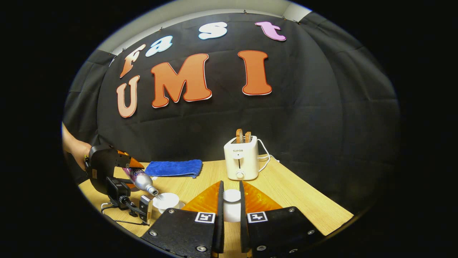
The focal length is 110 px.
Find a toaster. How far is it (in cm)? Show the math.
Position in the image: (240, 152)
Endpoints: (225, 160), (257, 157)
Apparent size = √((257 - 225)² + (160 - 157)²) = 32 px
True size ≈ 11.8 cm
Depth = focal length · true size / apparent size = 110 · 11.8 / 32 = 40.6 cm
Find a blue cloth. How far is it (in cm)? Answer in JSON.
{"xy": [159, 168], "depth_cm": 50.9}
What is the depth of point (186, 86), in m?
0.524
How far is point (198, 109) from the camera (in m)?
0.560
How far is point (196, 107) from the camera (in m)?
0.557
